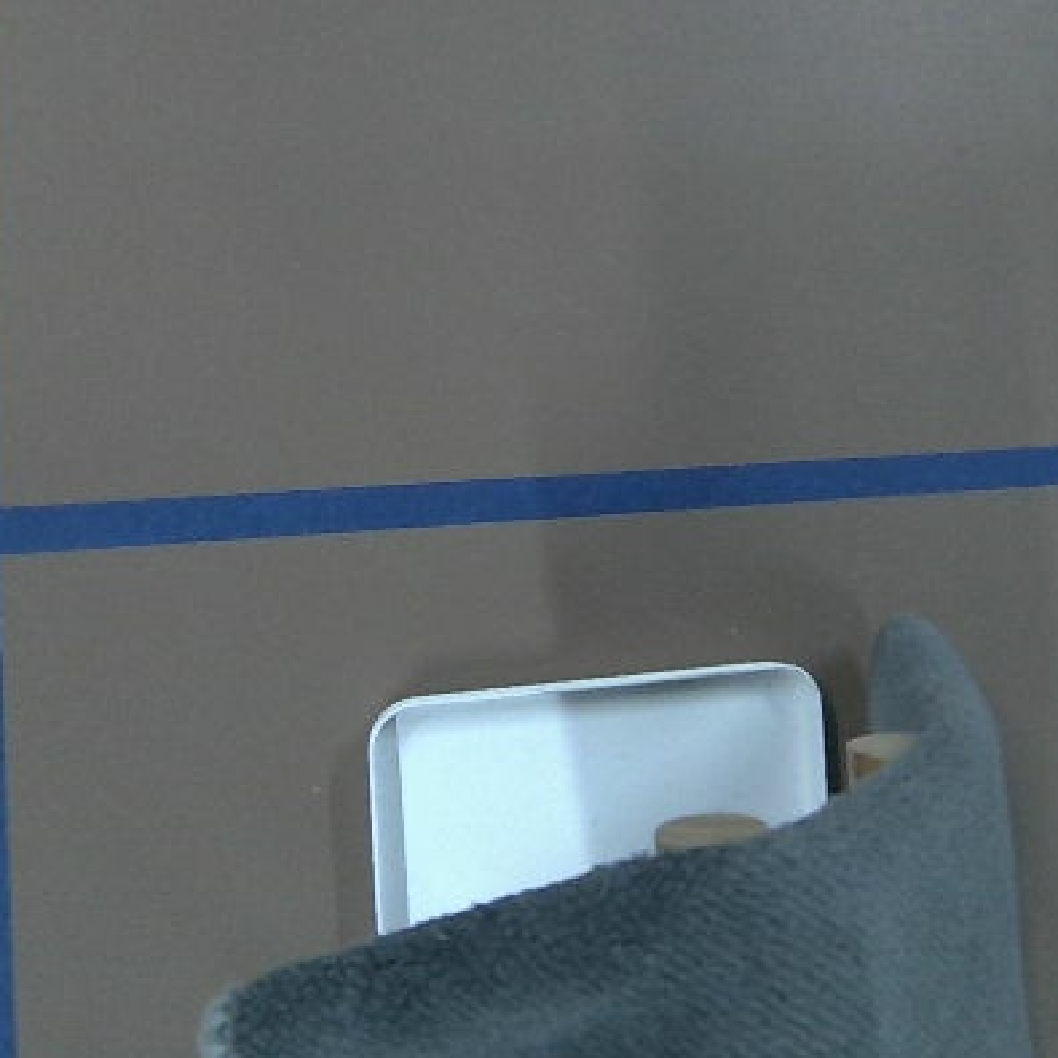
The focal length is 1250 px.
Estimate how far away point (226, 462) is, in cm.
27.2
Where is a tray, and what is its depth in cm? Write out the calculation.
Pixel: (579, 786)
Edge pixels: (371, 823), (820, 699)
Apparent size = sqrt((820 - 371)^2 + (823 - 699)^2) = 466 px
Real size ≈ 10.8 cm
Depth = focal length * real size / apparent size = 1250 * 10.8 / 466 = 29.0 cm
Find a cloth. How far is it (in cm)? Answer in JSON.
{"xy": [737, 957], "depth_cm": 16.6}
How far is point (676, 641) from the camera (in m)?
0.29
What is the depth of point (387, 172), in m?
0.28
